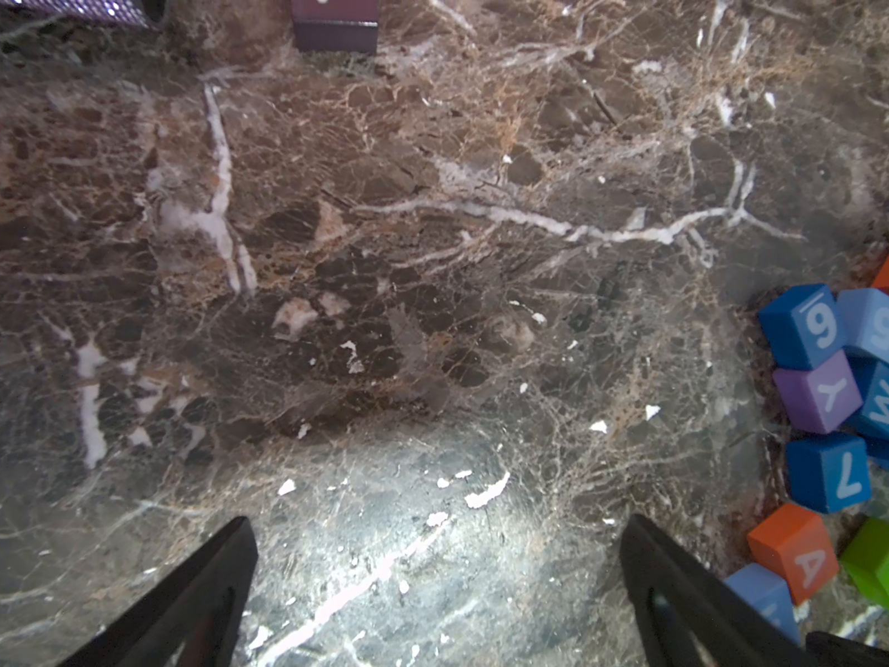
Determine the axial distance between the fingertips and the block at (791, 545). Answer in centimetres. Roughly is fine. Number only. 5
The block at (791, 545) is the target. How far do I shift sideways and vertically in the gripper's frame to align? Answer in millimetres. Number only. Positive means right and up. [+164, -75]
